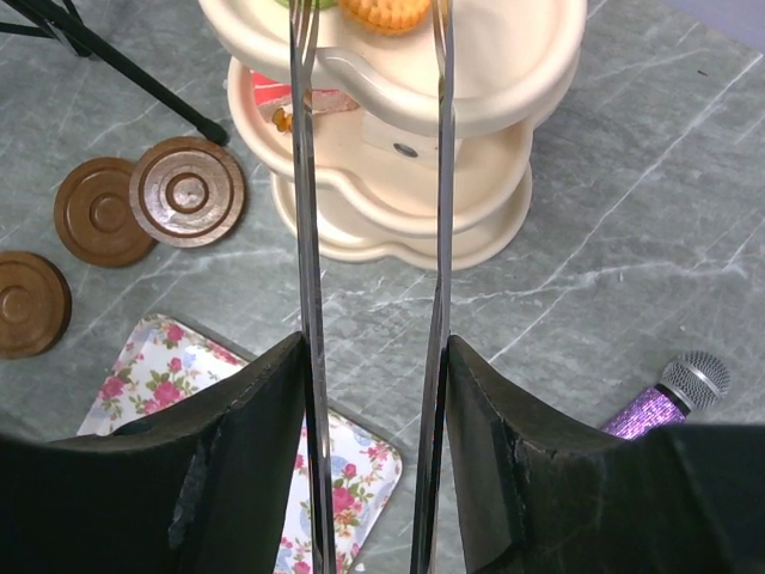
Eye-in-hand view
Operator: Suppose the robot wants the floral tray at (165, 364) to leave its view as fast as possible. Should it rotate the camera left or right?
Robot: right
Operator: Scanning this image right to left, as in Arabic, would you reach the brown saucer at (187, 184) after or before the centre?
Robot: after
